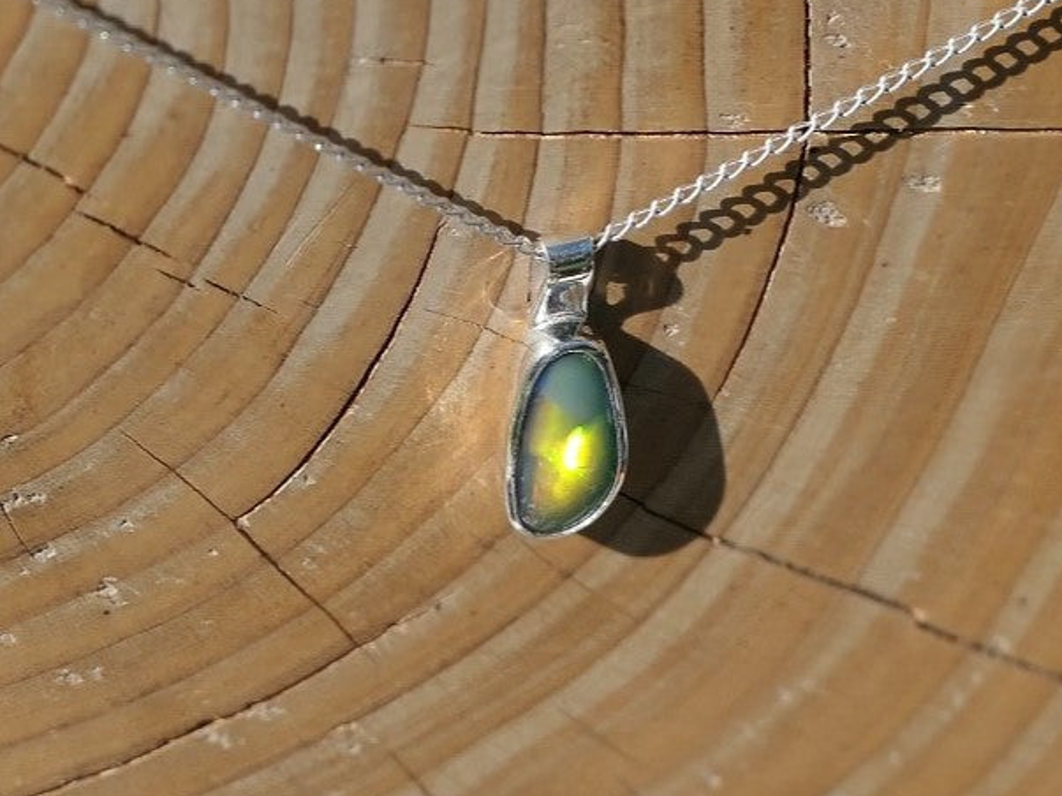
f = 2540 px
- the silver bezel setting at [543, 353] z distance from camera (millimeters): 163
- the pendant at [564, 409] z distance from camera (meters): 0.16
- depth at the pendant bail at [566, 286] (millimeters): 163
